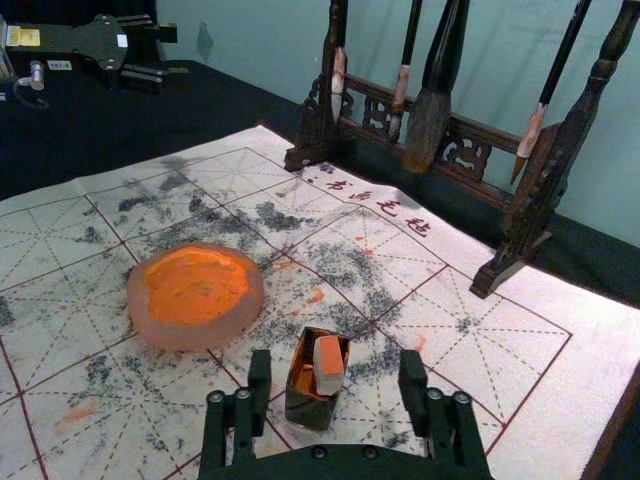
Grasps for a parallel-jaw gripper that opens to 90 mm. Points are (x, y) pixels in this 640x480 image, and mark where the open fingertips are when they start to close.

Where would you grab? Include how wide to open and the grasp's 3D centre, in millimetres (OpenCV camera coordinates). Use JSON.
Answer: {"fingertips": [[273, 359], [362, 381]], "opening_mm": 49, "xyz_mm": [0, 69, 209]}

